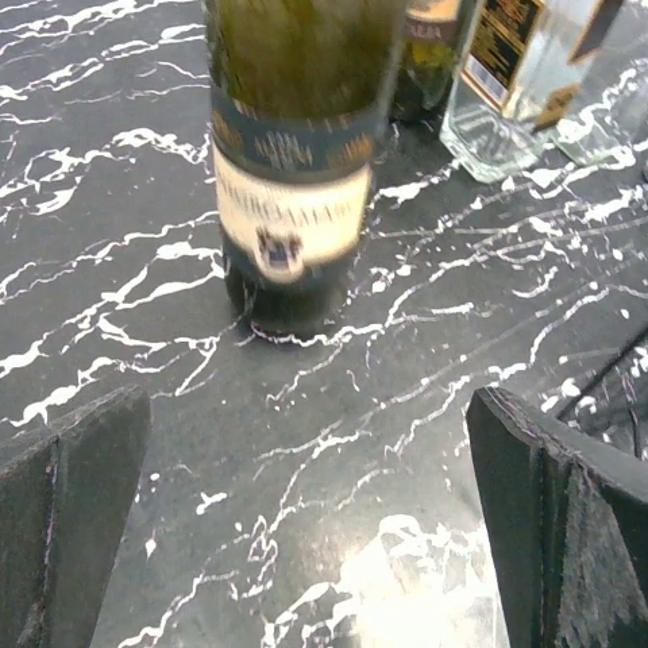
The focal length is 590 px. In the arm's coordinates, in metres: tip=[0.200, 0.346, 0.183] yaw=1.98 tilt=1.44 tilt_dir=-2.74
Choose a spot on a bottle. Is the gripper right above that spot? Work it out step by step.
Bottle: at (294, 162)
Spot straight below the gripper: (298, 545)
Offset right in the picture ≈ -0.008 m
Offset up in the picture ≈ 0.113 m
Picture right, in the arm's axes = (cos(yaw), sin(yaw)) = (cos(1.98), sin(1.98)) = (-0.398, 0.917)
Picture up, in the arm's axes = (-sin(yaw), cos(yaw)) = (-0.917, -0.398)
Move = offset right × picture right + offset up × picture up = -0.008 × (-0.398, 0.917) + 0.113 × (-0.917, -0.398) = (-0.100, -0.052) m
New position = tip + move = (0.200, 0.346) + (-0.100, -0.052) = (0.100, 0.294) m
Distance to move = √((-0.100)² + (-0.052)²) = 0.113 m
Lined up (within 0.02 m)? 0.113 ≥ 0.02, so no
